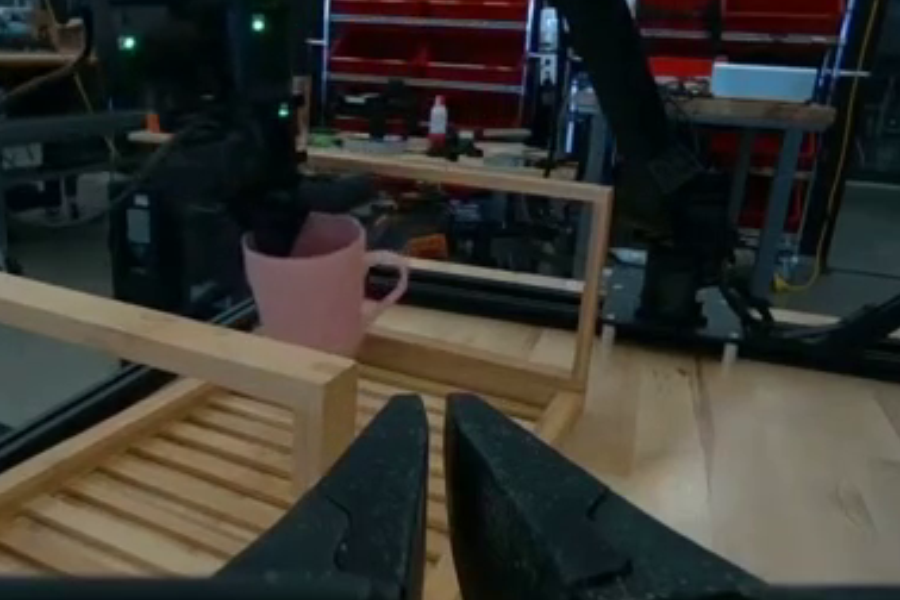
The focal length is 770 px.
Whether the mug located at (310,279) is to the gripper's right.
No
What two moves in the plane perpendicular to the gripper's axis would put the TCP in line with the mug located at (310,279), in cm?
5.5 cm left; 10.7 cm down
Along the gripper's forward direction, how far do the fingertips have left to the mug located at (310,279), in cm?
Around 40.1 cm
